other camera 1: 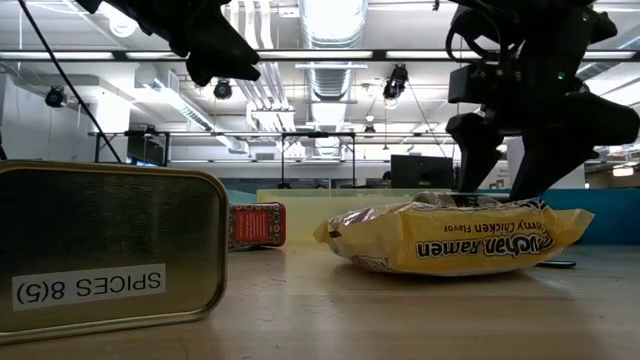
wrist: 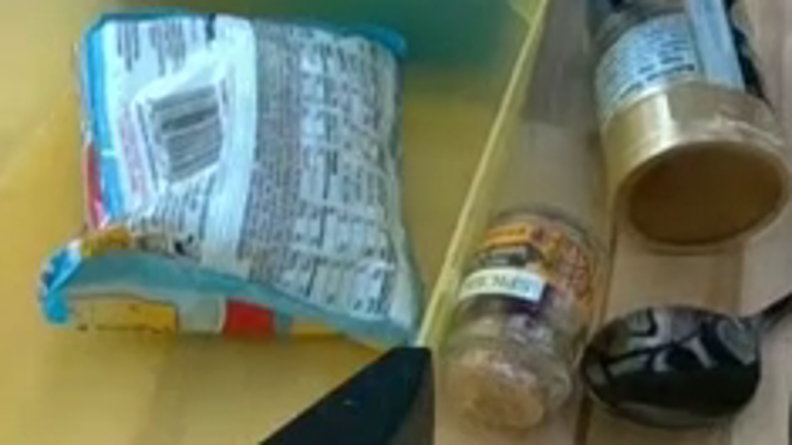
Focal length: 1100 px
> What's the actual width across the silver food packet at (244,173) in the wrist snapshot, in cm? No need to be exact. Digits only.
9
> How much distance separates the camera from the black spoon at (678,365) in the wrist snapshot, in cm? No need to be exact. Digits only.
32
